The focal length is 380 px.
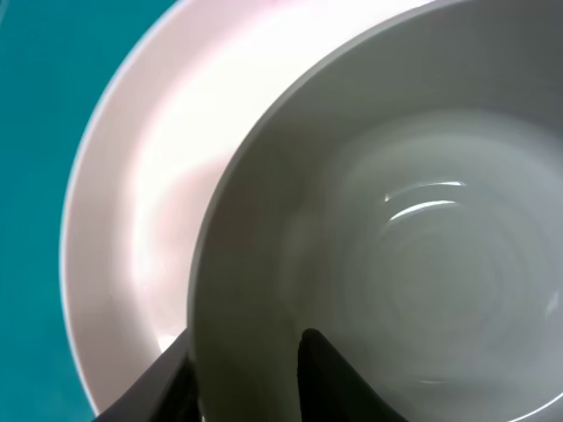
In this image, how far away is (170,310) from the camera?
12.8cm

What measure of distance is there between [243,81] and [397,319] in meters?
0.090

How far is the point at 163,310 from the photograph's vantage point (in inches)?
5.03

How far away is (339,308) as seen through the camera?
0.122 m

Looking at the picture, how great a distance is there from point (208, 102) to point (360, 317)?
0.084 metres

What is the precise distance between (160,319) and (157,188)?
0.148 feet

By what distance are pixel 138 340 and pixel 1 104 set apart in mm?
103

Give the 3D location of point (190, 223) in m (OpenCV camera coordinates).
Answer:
(-0.031, 0.004, 0.127)

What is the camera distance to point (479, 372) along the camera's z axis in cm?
12.2

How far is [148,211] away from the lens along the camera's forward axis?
12.8 centimetres

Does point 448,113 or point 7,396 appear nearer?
point 448,113

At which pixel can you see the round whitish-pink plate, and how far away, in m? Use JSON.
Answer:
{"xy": [148, 188], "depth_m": 0.127}

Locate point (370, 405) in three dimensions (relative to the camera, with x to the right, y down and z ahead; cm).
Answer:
(1.4, 3.0, 6.0)

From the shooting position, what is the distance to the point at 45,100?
13.4 centimetres

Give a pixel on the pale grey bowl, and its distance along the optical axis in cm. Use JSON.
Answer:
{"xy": [429, 235], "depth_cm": 12.2}

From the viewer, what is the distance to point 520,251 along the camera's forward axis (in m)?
0.121

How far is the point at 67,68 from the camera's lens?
0.436 ft
